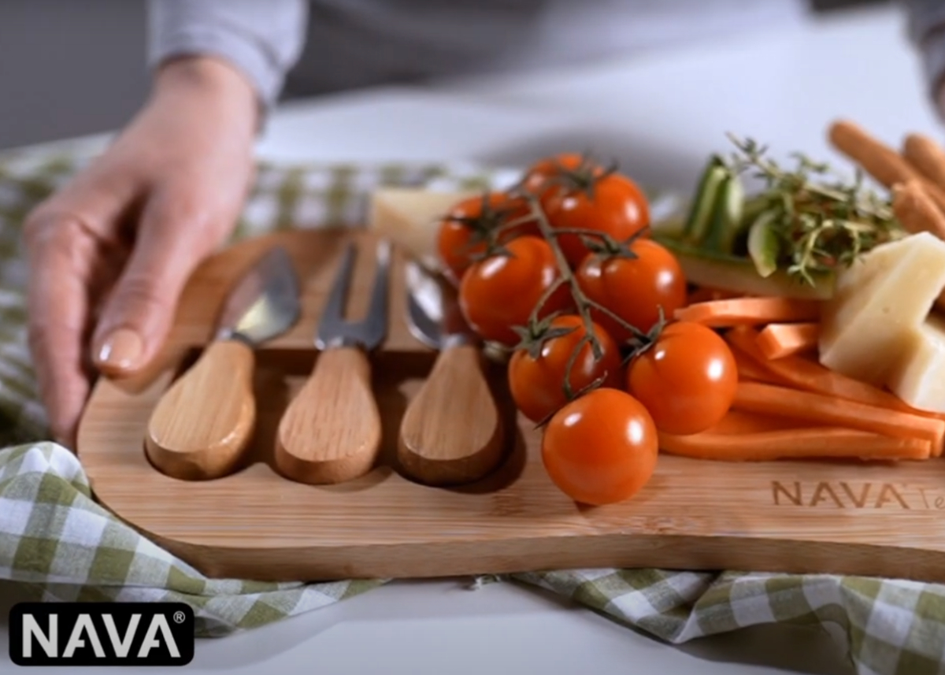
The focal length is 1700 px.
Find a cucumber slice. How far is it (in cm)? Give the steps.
Position in the image: (743, 275)
Endpoints: (653, 237), (832, 294)
Size in pixels = sqrt((832 - 653)**2 + (294 - 237)**2) = 188 px
Physical size ~ 5.6 cm
Distance from the camera = focal length * physical size / size in pixels = 1700 * 5.6 / 188 = 50.6 cm
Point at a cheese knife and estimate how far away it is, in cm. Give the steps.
Position in the image: (224, 377)
Endpoints: (175, 476), (287, 253)
Size in pixels = sqrt((287 - 175)**2 + (476 - 253)**2) = 250 px
Physical size ~ 7.1 cm
Distance from the camera = focal length * physical size / size in pixels = 1700 * 7.1 / 250 = 48.3 cm
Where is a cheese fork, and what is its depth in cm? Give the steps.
Position in the image: (337, 388)
Endpoints: (315, 483), (383, 241)
Size in pixels = sqrt((383 - 315)**2 + (483 - 241)**2) = 251 px
Physical size ~ 7.1 cm
Distance from the camera = focal length * physical size / size in pixels = 1700 * 7.1 / 251 = 48.1 cm
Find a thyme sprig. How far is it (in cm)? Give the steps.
Position in the image: (814, 211)
Endpoints: (728, 135), (873, 246)
Size in pixels = sqrt((873 - 728)**2 + (246 - 135)**2) = 183 px
Physical size ~ 5.5 cm
Distance from the camera = focal length * physical size / size in pixels = 1700 * 5.5 / 183 = 51.1 cm
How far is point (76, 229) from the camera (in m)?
0.55
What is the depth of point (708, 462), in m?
0.47
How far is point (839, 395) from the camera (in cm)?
47.6
